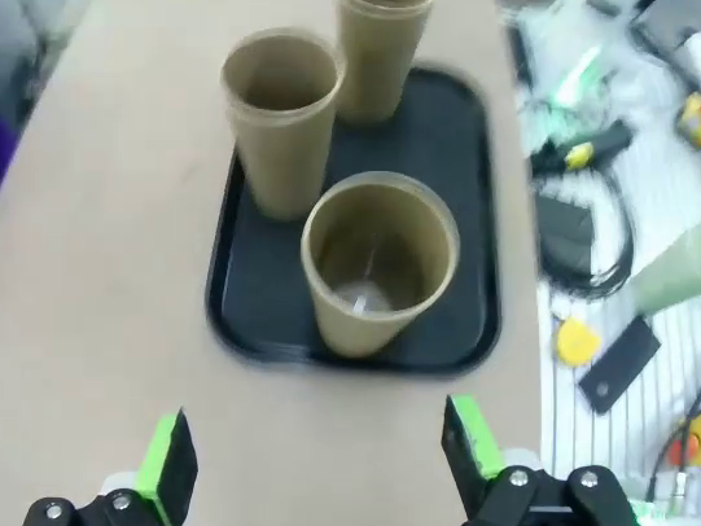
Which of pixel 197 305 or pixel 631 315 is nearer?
pixel 197 305

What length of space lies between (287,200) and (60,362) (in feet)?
0.830

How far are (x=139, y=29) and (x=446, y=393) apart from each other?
555mm

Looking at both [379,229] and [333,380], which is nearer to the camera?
[379,229]

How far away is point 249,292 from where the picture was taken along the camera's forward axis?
39.9 cm

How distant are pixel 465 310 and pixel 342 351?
0.397ft

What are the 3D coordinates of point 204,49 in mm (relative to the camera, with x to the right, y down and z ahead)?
(-172, -255, 502)

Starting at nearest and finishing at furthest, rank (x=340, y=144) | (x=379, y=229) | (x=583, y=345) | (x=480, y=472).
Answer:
(x=480, y=472) → (x=379, y=229) → (x=340, y=144) → (x=583, y=345)

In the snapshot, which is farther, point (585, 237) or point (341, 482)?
point (585, 237)

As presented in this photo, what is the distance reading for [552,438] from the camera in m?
0.516

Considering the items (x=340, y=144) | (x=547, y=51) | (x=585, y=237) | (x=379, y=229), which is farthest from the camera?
(x=547, y=51)

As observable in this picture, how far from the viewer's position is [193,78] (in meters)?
0.485

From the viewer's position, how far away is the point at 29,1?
1344 millimetres

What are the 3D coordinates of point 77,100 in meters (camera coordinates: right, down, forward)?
(-0.318, -0.192, 0.463)

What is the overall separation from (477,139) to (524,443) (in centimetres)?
31.0

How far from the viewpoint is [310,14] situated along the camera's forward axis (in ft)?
1.771

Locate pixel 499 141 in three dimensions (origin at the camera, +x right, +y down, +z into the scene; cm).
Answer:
(16.6, -13.3, 49.1)

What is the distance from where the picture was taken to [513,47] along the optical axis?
28.91 inches

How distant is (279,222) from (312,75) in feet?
0.477

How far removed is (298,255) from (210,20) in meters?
0.345

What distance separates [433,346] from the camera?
0.397 m

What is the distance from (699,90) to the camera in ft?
2.300

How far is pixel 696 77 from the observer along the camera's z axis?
716 mm
